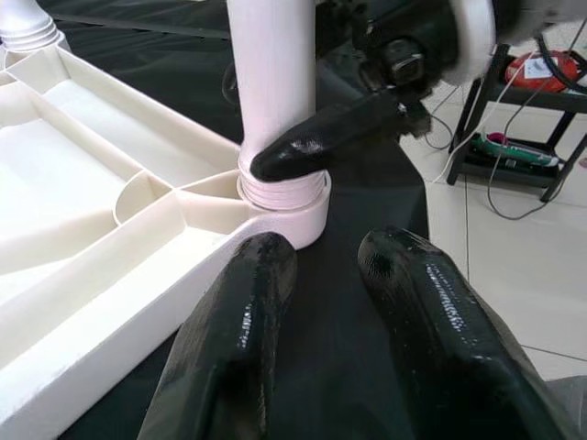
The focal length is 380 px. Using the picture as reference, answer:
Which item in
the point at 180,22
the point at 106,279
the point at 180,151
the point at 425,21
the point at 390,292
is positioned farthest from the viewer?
the point at 180,22

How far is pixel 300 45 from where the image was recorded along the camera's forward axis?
156 millimetres

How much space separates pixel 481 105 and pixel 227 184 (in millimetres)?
875

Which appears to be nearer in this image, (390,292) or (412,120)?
(390,292)

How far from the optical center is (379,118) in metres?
0.15

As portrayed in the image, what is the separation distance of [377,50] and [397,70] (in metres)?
0.01

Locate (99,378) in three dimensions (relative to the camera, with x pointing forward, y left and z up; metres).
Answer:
(0.160, 0.086, -0.068)

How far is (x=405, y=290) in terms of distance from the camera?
0.237ft

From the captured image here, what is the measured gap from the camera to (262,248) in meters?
0.09

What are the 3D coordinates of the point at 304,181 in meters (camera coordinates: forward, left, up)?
(0.195, -0.003, 0.020)

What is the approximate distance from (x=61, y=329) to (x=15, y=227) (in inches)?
3.59

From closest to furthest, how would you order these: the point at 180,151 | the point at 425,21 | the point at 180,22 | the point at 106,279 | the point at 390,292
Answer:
the point at 390,292, the point at 425,21, the point at 106,279, the point at 180,151, the point at 180,22

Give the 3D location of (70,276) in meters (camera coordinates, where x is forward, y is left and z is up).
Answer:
(0.186, 0.114, -0.028)

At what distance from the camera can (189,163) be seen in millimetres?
278

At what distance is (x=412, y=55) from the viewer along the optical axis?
0.472 ft

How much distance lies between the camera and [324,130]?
0.15 m

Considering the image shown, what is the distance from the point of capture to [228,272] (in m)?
0.07

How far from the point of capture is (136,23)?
532 millimetres

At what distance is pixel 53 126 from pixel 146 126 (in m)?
0.08

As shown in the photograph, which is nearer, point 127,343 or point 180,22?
point 127,343

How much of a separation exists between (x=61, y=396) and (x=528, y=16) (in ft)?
0.78

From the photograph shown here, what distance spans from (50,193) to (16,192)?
0.03m

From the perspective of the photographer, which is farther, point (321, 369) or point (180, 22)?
point (180, 22)
